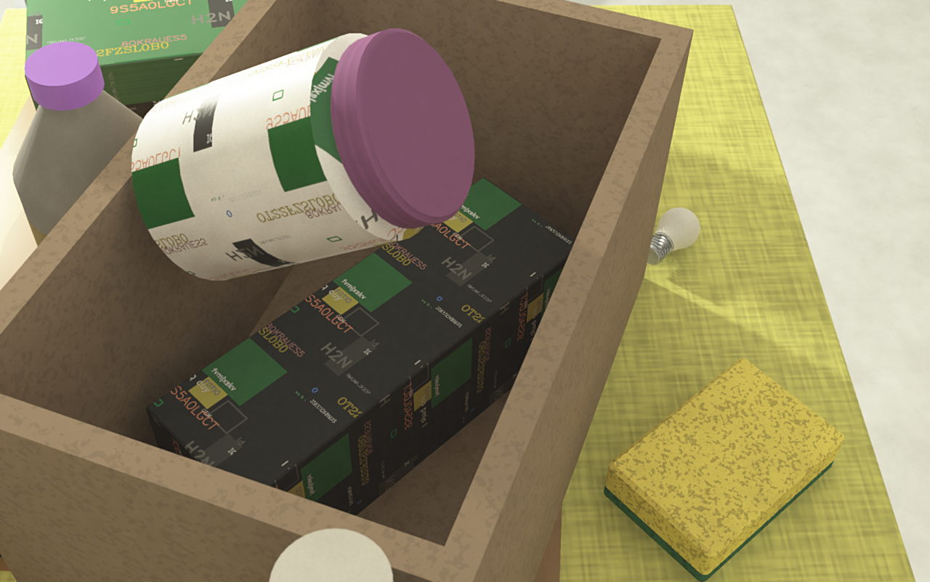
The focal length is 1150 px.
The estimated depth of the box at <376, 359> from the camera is 51.7 centimeters.
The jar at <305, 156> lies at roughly 40.3 centimeters from the camera.
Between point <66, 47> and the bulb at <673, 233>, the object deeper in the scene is the bulb at <673, 233>.
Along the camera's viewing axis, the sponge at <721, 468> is 54.4 centimeters out.
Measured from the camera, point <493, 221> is 57.5 centimeters away.
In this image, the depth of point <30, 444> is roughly 37.9 centimeters.
